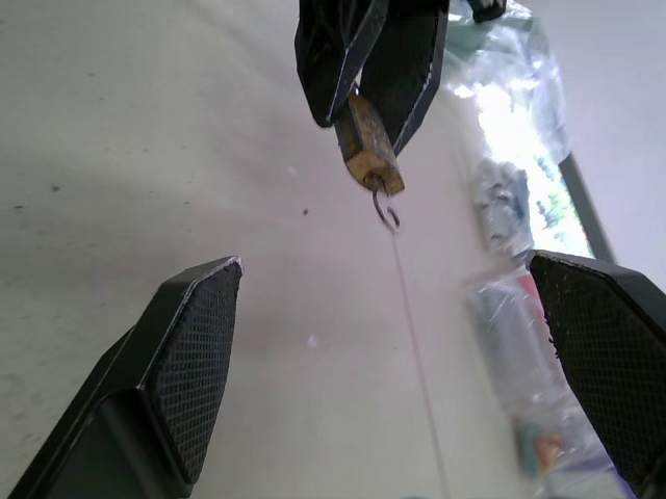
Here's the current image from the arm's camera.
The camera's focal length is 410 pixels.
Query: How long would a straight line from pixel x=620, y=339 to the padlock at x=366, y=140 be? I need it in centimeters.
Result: I'd say 7.1 centimeters.
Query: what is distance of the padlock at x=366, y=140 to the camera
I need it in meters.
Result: I'd estimate 0.108 meters.
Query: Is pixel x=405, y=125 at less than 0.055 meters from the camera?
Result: no
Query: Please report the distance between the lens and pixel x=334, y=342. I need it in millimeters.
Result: Around 219 millimeters.
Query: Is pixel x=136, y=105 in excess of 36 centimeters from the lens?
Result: no
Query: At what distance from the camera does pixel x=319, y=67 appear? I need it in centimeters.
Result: That's 10.4 centimeters.
